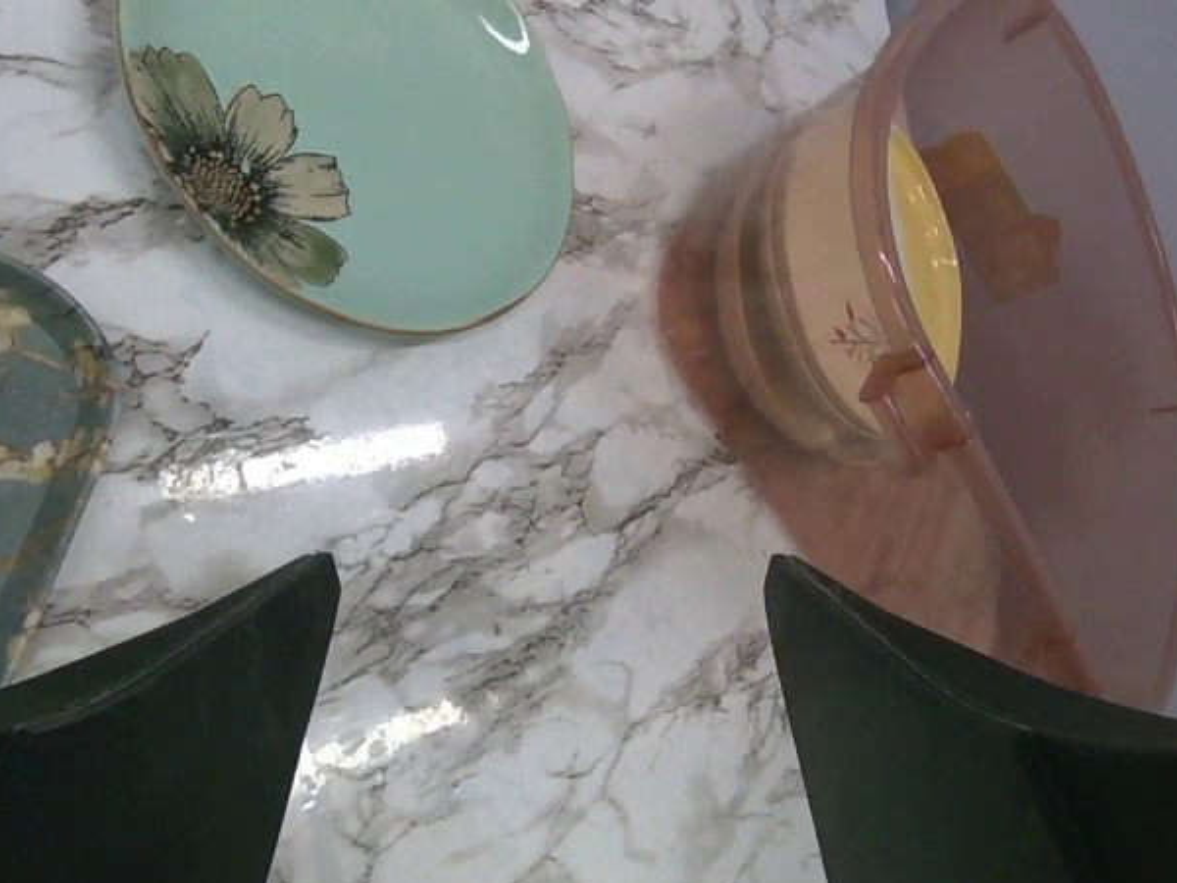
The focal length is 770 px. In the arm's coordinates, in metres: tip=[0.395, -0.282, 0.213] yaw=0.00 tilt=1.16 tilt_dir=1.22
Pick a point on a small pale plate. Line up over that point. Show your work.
Small pale plate: at (373, 148)
Spot straight below the gripper: (259, 592)
Offset right in the picture: about 0.031 m
Offset up in the picture: about 0.193 m
Picture right, in the arm's axes = (cos(yaw), sin(yaw)) = (cos(0.00), sin(0.00)) = (1.000, 0.000)
Picture up, in the arm's axes = (-sin(yaw), cos(yaw)) = (0.000, 1.000)
Move = offset right * picture right + offset up * picture up = 0.031 * (1.000, 0.000) + 0.193 * (0.000, 1.000) = (0.031, 0.193) m
Target = tip + move = (0.395, -0.282) + (0.031, 0.193) = (0.426, -0.089) m
Distance to move = sqrt(0.031^2 + 0.193^2) = 0.195 m
Lined up already (within 0.02 m)? 0.195 >= 0.02, so no
